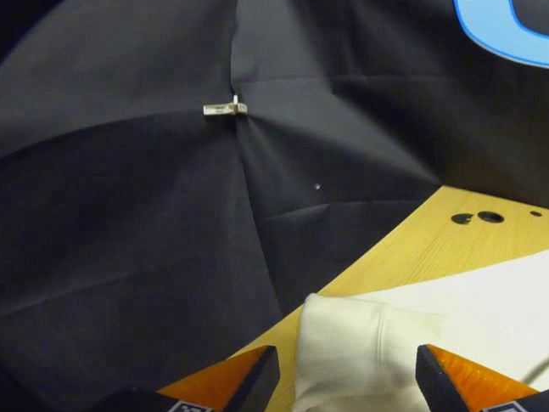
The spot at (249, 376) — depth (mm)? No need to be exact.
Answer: 104 millimetres
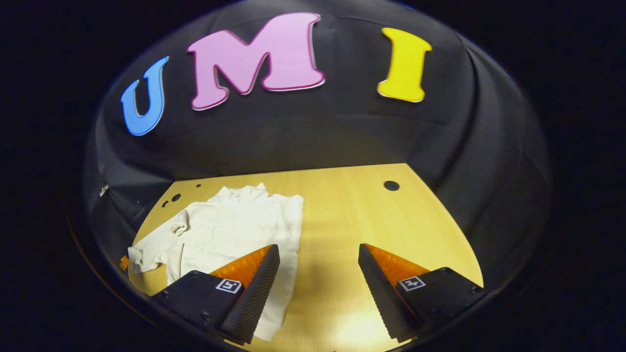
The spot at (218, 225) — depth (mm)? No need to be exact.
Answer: 334 millimetres
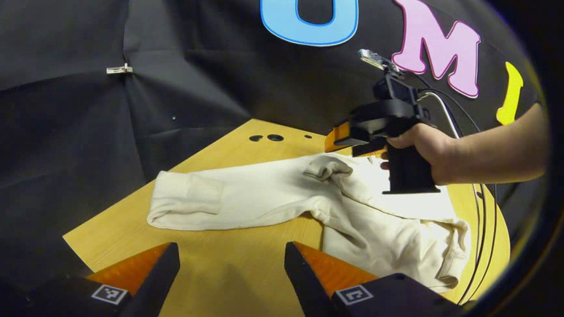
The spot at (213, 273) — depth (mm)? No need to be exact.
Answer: 226 millimetres
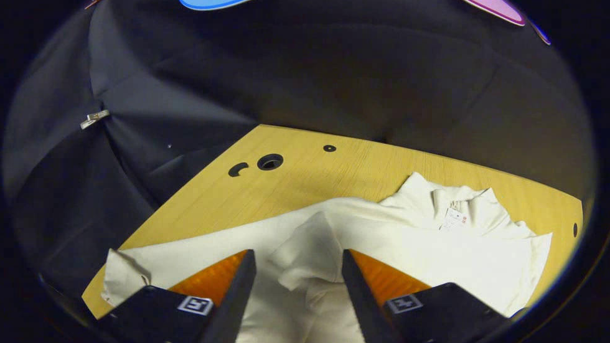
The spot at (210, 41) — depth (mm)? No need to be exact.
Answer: 228 millimetres
